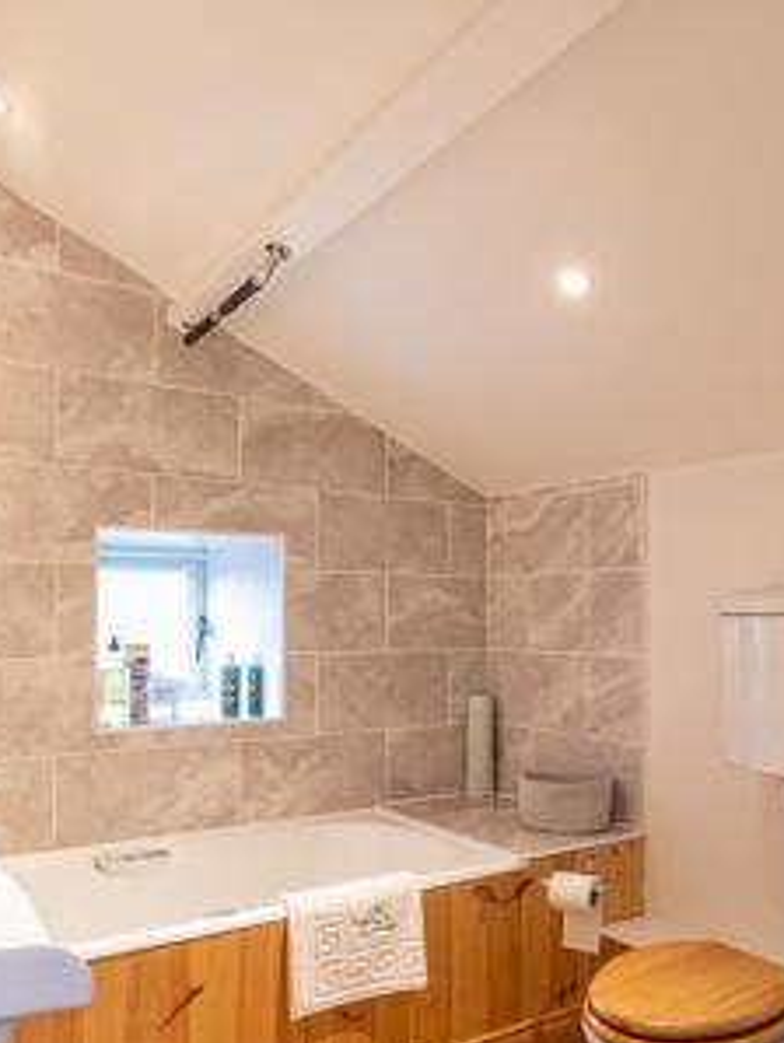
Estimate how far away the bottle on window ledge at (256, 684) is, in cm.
309.0
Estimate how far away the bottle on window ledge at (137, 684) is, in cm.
285.5
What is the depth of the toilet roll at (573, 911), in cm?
245.5
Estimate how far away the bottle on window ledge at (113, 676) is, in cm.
283.6
